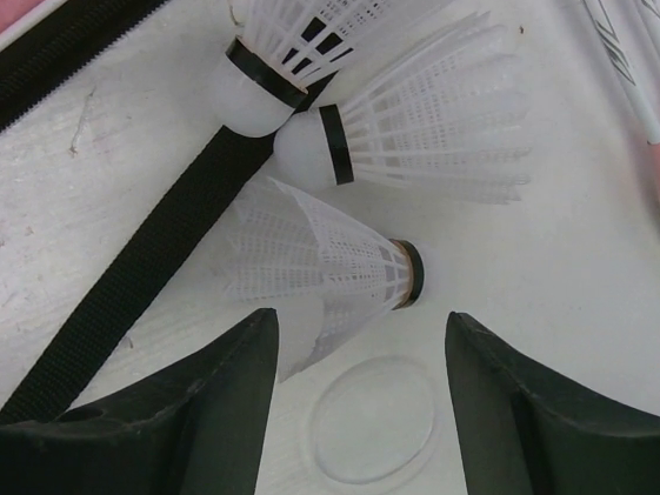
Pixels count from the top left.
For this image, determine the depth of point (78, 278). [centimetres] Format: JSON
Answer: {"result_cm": 17.2}
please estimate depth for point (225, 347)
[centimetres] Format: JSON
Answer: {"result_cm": 11.3}
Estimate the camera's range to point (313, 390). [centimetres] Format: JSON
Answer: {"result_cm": 21.1}
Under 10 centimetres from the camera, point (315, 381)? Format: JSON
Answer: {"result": false}
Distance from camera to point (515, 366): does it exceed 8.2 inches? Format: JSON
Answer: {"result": false}
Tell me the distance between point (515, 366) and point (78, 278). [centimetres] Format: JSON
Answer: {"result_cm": 14.0}
